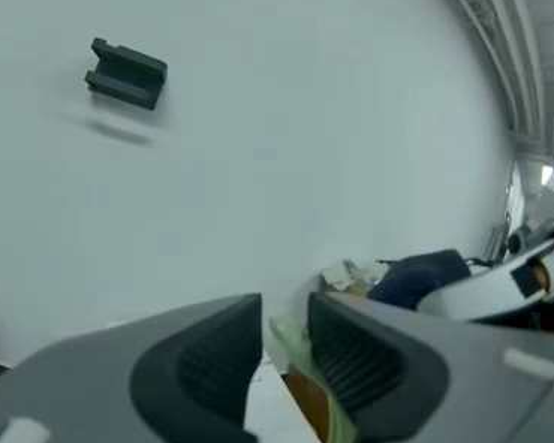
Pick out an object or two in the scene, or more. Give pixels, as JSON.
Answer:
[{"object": "brush", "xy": [333, 427]}]

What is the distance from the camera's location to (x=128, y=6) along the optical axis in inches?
13.73

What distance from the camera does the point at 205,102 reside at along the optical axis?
0.528m

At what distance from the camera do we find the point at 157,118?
1.616 feet

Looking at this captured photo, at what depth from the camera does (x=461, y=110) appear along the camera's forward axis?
1145 millimetres

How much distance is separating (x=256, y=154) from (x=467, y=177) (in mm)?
1714

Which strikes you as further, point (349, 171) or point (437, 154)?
point (437, 154)

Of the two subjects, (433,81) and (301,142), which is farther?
(433,81)

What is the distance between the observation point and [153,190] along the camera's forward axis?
1.786ft

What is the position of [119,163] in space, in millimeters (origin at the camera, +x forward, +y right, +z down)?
(485, -397, -132)

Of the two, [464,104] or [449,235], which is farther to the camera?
[449,235]

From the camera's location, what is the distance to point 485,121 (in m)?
1.444

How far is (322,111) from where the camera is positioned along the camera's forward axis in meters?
0.684

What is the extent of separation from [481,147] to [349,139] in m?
1.682

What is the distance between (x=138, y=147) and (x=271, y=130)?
372 mm

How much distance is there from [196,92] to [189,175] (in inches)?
8.86

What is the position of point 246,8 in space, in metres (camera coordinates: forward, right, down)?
(0.469, -0.093, -0.604)

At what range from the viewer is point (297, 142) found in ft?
2.229
